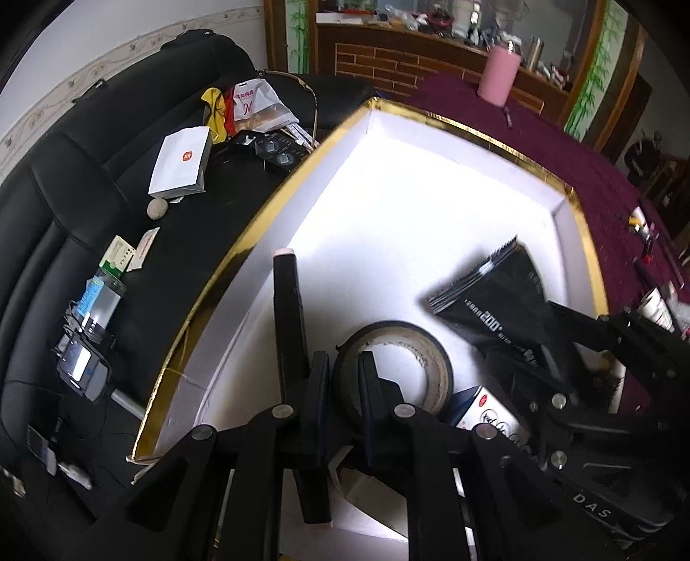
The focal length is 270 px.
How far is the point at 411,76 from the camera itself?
0.85 meters

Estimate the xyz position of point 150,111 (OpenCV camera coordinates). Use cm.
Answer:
(-62.8, -58.0, 53.5)

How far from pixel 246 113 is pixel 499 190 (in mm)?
905

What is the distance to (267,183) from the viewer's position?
0.69 m

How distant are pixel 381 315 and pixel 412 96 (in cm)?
39.5

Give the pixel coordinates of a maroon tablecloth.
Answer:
(561, 143)

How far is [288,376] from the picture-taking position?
0.377 ft

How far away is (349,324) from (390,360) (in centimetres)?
3.0

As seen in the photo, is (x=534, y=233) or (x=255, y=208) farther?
(x=255, y=208)

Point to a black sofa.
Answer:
(86,216)

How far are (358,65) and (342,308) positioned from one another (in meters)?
1.28

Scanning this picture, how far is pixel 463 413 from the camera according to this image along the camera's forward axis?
9.4cm

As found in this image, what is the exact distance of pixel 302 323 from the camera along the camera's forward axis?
0.442 ft

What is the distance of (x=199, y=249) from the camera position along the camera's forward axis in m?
0.58

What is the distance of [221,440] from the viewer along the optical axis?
0.216 ft

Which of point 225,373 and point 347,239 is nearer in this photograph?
point 225,373

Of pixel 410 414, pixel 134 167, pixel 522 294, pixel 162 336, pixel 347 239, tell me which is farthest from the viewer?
pixel 134 167

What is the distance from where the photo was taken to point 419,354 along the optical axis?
0.13 meters

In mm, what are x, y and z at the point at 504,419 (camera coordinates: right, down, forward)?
(70, 57, 91)
